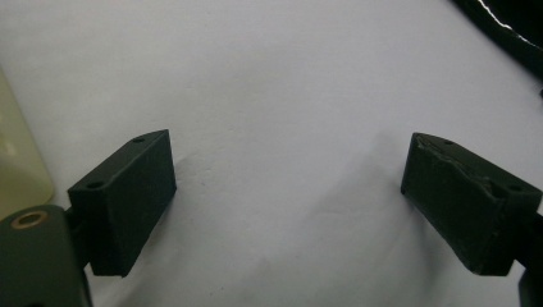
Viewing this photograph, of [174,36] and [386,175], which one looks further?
[174,36]

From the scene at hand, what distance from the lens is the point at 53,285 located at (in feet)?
0.149

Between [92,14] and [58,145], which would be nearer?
[58,145]

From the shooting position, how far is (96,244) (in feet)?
0.213

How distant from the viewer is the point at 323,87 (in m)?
0.123

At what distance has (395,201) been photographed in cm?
10.1

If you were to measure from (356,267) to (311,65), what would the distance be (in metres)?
0.087

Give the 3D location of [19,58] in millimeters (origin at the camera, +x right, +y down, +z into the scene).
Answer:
(-114, -43, 125)

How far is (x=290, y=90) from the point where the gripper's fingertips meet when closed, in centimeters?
3.1

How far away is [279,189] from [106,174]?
0.056 metres

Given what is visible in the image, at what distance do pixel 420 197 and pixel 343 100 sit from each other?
0.053 meters

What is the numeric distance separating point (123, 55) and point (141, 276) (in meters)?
0.097

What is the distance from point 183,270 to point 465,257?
79mm

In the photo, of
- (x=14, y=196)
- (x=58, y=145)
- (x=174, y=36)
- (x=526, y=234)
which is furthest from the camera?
(x=174, y=36)

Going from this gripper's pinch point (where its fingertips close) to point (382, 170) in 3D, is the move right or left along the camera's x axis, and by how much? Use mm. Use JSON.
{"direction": "right", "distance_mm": 33}

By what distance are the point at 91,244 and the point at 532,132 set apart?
16.4 cm

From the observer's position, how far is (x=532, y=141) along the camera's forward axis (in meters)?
0.115

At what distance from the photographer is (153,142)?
8.1 cm

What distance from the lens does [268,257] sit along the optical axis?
91 mm

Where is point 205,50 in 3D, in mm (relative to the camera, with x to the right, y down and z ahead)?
(-31, -48, 130)

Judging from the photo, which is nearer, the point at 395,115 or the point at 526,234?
the point at 526,234

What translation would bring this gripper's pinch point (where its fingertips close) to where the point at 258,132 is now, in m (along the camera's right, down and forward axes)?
(-0.015, -0.011, 0.000)

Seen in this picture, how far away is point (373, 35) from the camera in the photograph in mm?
138

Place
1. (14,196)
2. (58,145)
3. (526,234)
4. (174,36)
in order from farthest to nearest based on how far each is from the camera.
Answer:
(174,36)
(58,145)
(14,196)
(526,234)

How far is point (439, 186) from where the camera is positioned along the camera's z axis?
7.5cm

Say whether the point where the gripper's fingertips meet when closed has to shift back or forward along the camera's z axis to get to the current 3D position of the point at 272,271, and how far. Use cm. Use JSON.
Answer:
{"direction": "back", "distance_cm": 2.2}

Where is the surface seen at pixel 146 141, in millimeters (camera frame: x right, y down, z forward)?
(-37, -4, 82)
